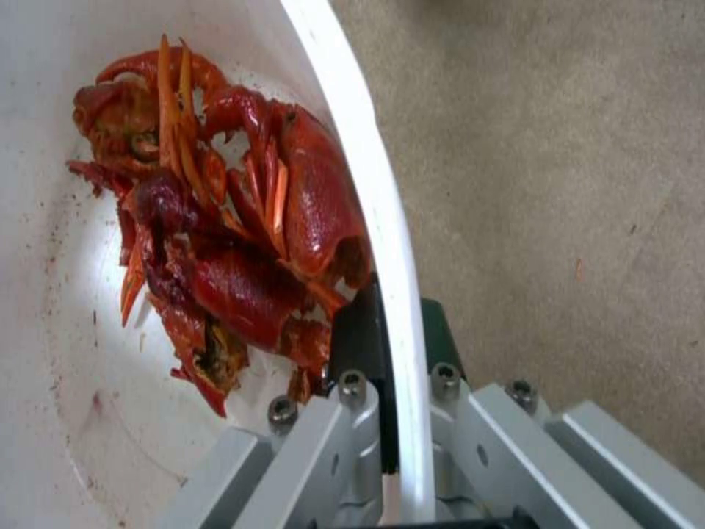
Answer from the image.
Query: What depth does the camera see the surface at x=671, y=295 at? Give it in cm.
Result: The distance from the camera to the surface at x=671, y=295 is 59.1 centimeters.
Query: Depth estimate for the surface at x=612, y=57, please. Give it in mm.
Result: Along the camera's viewing axis, the surface at x=612, y=57 is 595 millimeters out.
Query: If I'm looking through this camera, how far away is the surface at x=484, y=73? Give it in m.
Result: The surface at x=484, y=73 has a depth from the camera of 0.673 meters.
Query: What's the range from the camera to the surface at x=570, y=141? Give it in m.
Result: The depth of the surface at x=570, y=141 is 0.627 meters.
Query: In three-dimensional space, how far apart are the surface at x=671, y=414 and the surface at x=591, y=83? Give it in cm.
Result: The direct distance between the surface at x=671, y=414 and the surface at x=591, y=83 works out to 44.7 centimeters.
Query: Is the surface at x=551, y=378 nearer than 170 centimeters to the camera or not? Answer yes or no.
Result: yes
